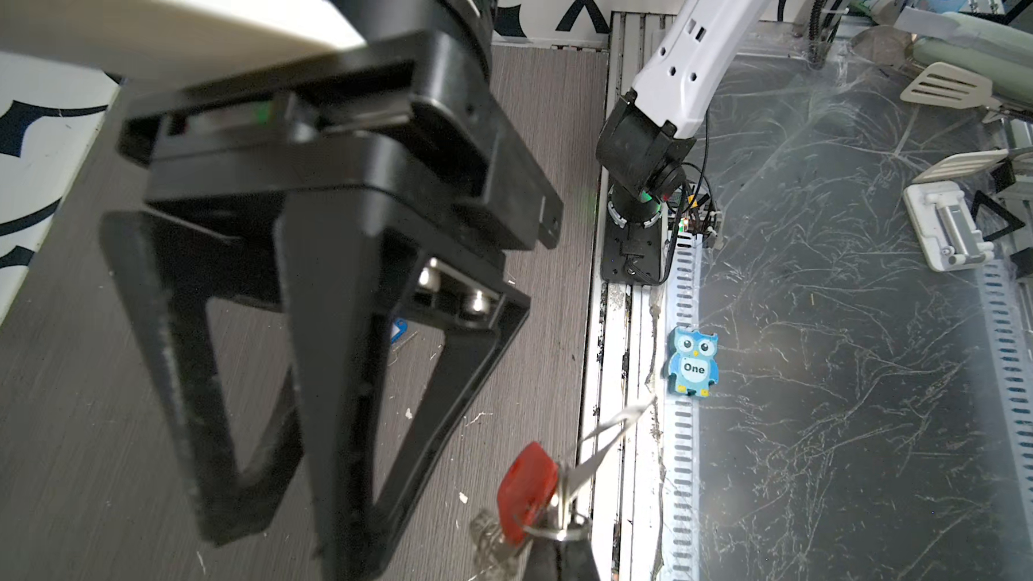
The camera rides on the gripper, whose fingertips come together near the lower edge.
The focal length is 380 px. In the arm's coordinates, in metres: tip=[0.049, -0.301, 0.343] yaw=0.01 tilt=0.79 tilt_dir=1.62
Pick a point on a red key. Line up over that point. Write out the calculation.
Red key: at (529, 481)
Where the gripper would land: (554, 552)
Gap right in the image ≈ -0.007 m
Gap up in the image ≈ 0.015 m
Image right, in the arm's axes = (cos(yaw), sin(yaw)) = (cos(0.01), sin(0.01)) = (1.000, 0.010)
Image up, in the arm's axes = (-sin(yaw), cos(yaw)) = (-0.010, 1.000)
Move = gap right × image right + gap up × image up = -0.007 × (1.000, 0.010) + 0.015 × (-0.010, 1.000) = (-0.007, 0.015) m
Goal = tip + move = (0.049, -0.301) + (-0.007, 0.015) = (0.042, -0.286) m
Distance to move = √((-0.007)² + 0.015²) = 0.017 m
Lined up to begin with (within 0.02 m)? 0.017 < 0.02, so yes
